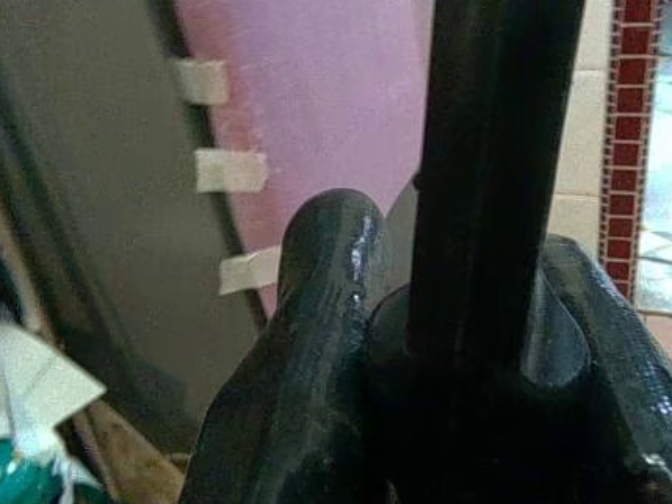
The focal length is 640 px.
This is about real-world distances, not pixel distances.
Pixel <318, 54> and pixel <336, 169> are 11 centimeters apart.
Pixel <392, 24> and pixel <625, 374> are 74 centimeters apart.
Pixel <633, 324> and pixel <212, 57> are 46 centimeters apart.
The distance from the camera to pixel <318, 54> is 58 centimeters.
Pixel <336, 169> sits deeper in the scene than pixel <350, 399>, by 57 centimeters.
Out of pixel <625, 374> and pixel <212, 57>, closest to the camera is pixel <625, 374>.
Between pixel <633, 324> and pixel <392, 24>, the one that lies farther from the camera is pixel <392, 24>.
